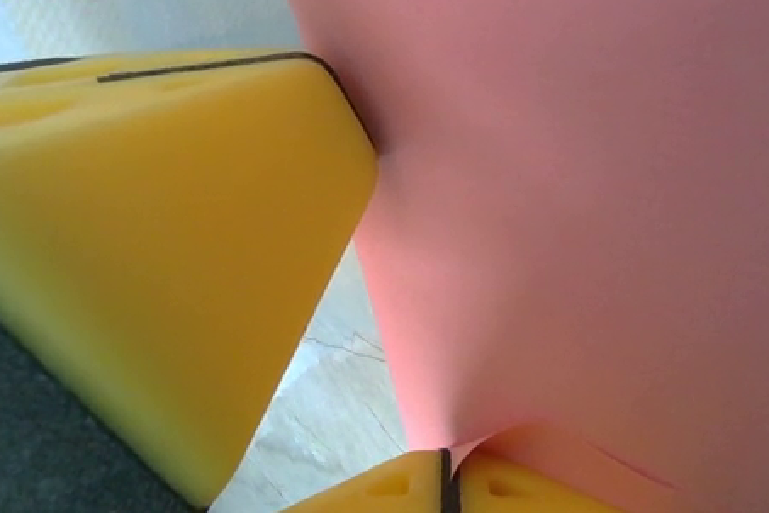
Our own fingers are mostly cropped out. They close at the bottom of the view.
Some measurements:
Euclidean distance to the paper at <671, 133> from fingertips	6 centimeters
